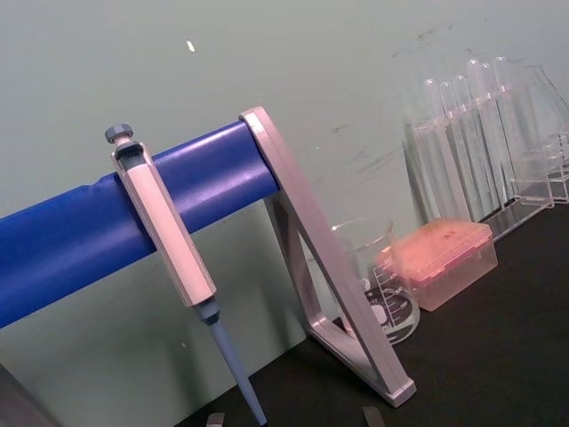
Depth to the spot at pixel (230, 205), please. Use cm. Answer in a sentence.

In camera coordinates, the spot at pixel (230, 205) has a depth of 28.4 cm.

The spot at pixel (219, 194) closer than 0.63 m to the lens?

yes

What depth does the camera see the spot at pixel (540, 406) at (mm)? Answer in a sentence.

The spot at pixel (540, 406) is at a depth of 257 mm.

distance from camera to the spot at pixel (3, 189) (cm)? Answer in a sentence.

Measured from the camera, the spot at pixel (3, 189) is 36.9 cm away.

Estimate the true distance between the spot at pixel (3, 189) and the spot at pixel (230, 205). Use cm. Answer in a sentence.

The distance separating the spot at pixel (3, 189) and the spot at pixel (230, 205) is roughly 27.0 cm.

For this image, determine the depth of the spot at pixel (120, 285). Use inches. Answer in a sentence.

From where the picture was taken, the spot at pixel (120, 285) is about 15.9 in away.

